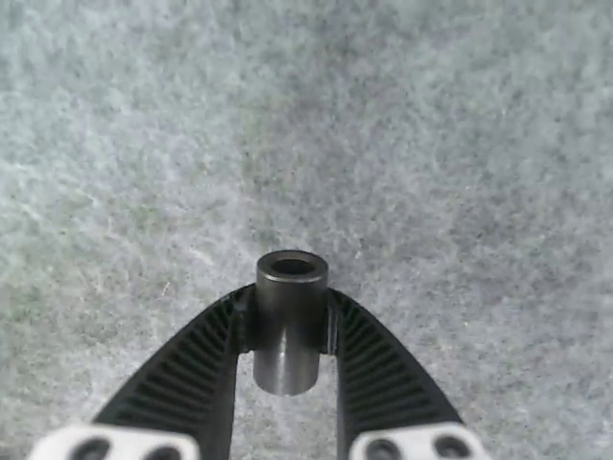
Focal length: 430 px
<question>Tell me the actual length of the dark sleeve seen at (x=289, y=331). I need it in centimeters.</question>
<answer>about 3.9 centimeters</answer>
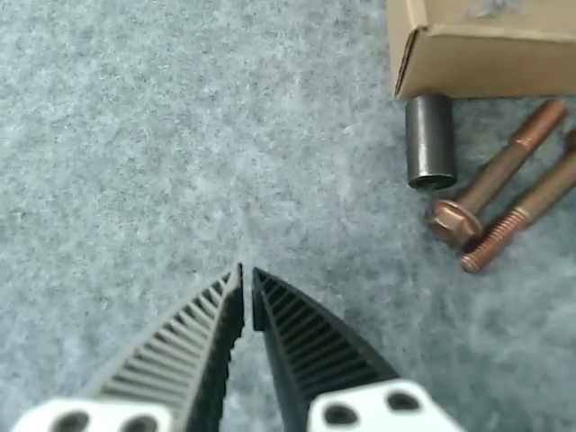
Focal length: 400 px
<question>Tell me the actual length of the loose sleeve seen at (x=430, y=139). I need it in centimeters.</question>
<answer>about 3.6 centimeters</answer>
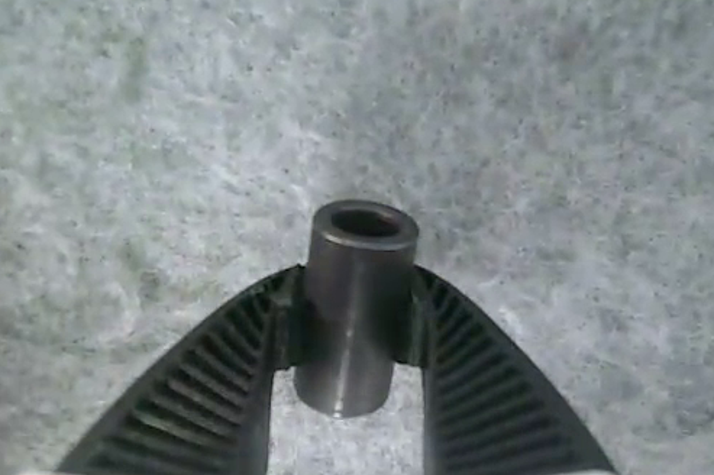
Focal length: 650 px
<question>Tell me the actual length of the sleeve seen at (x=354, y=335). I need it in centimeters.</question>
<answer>about 4.0 centimeters</answer>
